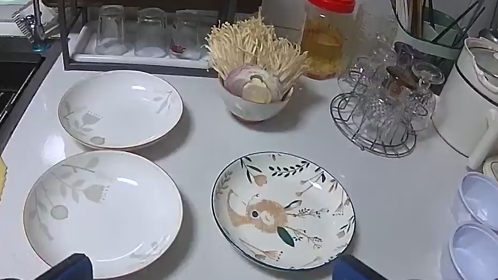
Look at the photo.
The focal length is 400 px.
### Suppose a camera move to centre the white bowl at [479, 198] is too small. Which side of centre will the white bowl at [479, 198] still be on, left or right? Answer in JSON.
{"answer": "right"}

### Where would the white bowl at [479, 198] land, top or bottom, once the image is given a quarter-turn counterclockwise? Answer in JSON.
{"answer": "top"}

